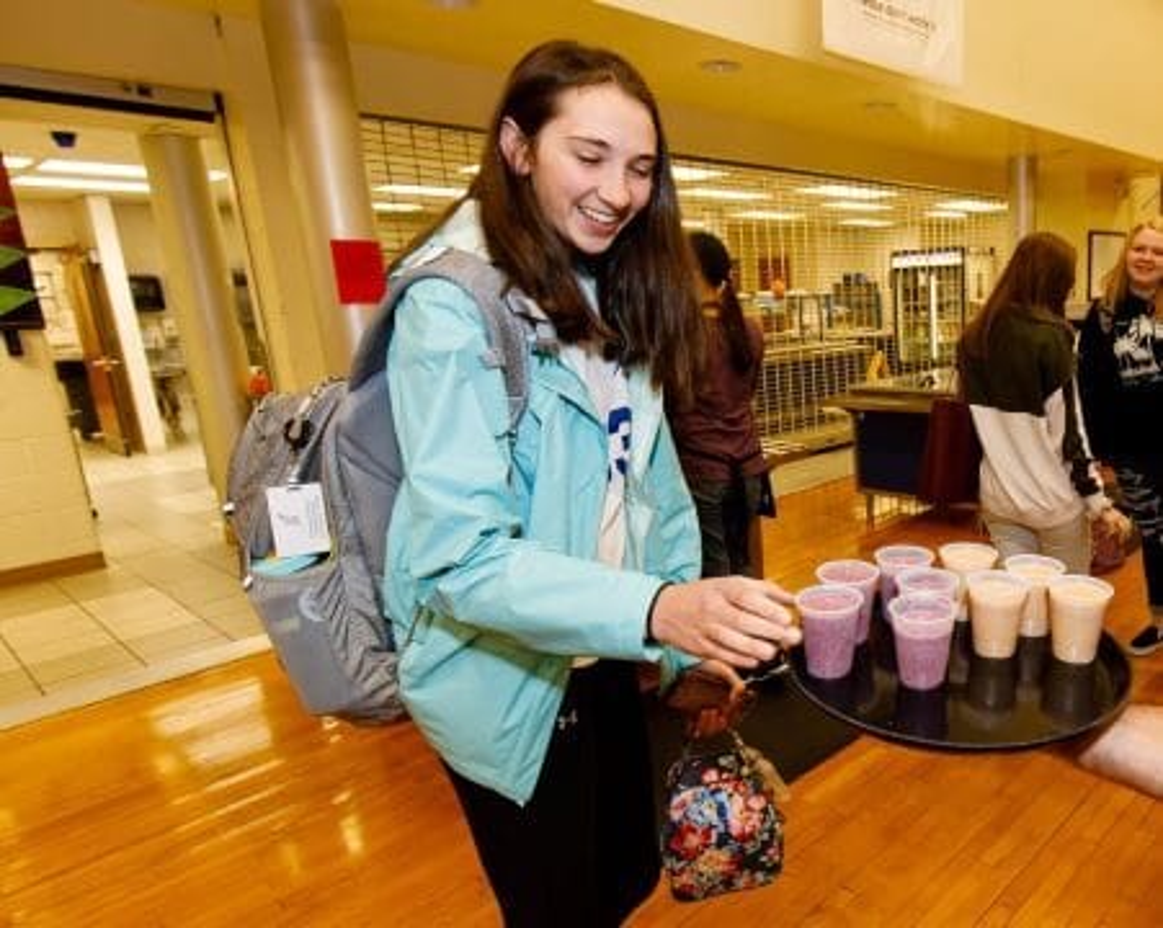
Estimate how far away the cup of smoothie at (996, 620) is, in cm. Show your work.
Endpoints: (996, 570), (996, 659)
Actual size ≈ 12.1 cm
Size in pixels = 659 - 570 = 89 px
Focal length ≈ 760 px
Depth = focal length * actual size / size in pixels = 760 * 12.1 / 89 = 103.3 cm
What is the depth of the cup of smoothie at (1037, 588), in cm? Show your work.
Endpoints: (1034, 554), (1034, 638)
Actual size ≈ 11.8 cm
Size in pixels = 638 - 554 = 84 px
Depth = focal length * actual size / size in pixels = 760 * 11.8 / 84 = 106.8 cm
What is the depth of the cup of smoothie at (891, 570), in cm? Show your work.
Endpoints: (887, 545), (887, 605)
Actual size ≈ 9.4 cm
Size in pixels = 605 - 545 = 60 px
Depth = focal length * actual size / size in pixels = 760 * 9.4 / 60 = 119.1 cm
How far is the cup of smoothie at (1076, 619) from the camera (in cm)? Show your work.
Endpoints: (1080, 575), (1080, 665)
Actual size ≈ 12.1 cm
Size in pixels = 665 - 575 = 90 px
Depth = focal length * actual size / size in pixels = 760 * 12.1 / 90 = 102.2 cm
